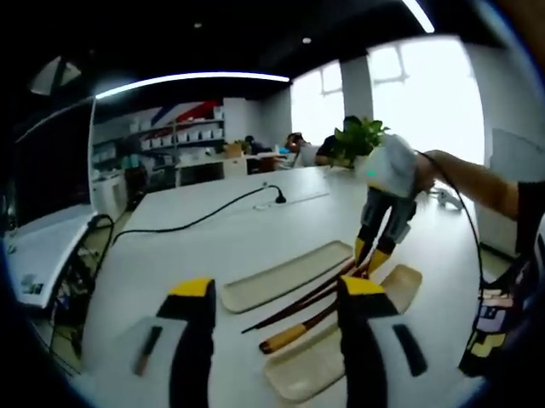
Q: pixel (170, 154) further from lens than pixel (135, 261)
(yes/no)
A: yes
Q: camera to pixel (365, 215) distance pls
Give it in millimeters. No need to be exact.
A: The camera is 257 mm from pixel (365, 215).
Q: Quick one: pixel (429, 175) nearer the lens than pixel (266, 226)? (yes/no)
A: yes
Q: Estimate the real-world distance between pixel (266, 226) and pixel (429, 175). Give it in millimeters. No need to be exact.
A: Best guess: 354 mm.
